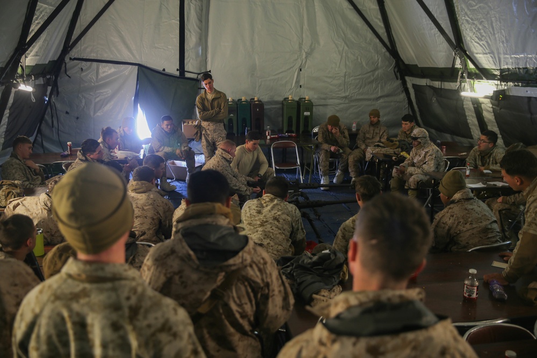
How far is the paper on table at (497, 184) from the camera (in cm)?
531.2
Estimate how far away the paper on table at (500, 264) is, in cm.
312.1
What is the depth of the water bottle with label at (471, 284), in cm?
263.7
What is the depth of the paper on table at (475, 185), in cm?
523.4
